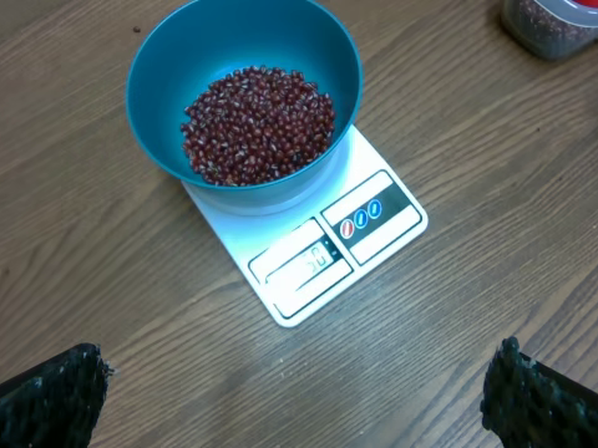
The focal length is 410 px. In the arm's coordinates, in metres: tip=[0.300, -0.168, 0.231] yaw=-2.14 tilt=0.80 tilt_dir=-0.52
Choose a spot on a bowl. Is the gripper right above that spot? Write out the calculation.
Bowl: at (221, 36)
Spot straight below the gripper: (314, 368)
Error right in the picture ≈ -0.074 m
Error up in the picture ≈ 0.257 m
Picture right, in the arm's axes = (cos(yaw), sin(yaw)) = (cos(-2.14), sin(-2.14)) = (-0.539, -0.842)
Picture up, in the arm's axes = (-sin(yaw), cos(yaw)) = (0.842, -0.539)
Move = error right × picture right + error up × picture up = -0.074 × (-0.539, -0.842) + 0.257 × (0.842, -0.539) = (0.256, -0.076) m
Target = tip + move = (0.300, -0.168) + (0.256, -0.076) = (0.556, -0.244) m
Length of the move = √(0.256² + (-0.076)²) = 0.267 m
Lined up (within 0.02 m)? 0.267 ≥ 0.02, so no
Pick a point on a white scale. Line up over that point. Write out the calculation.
White scale: at (304, 247)
Spot straight below the gripper: (314, 368)
Error right in the picture ≈ -0.007 m
Error up in the picture ≈ 0.093 m
Picture right, in the arm's axes = (cos(yaw), sin(yaw)) = (cos(-2.14), sin(-2.14)) = (-0.539, -0.842)
Picture up, in the arm's axes = (-sin(yaw), cos(yaw)) = (0.842, -0.539)
Move = error right × picture right + error up × picture up = -0.007 × (-0.539, -0.842) + 0.093 × (0.842, -0.539) = (0.082, -0.044) m
Target = tip + move = (0.300, -0.168) + (0.082, -0.044) = (0.382, -0.212) m
Length of the move = √(0.082² + (-0.044)²) = 0.093 m
Lined up before moving (within 0.02 m)? 0.093 ≥ 0.02, so no
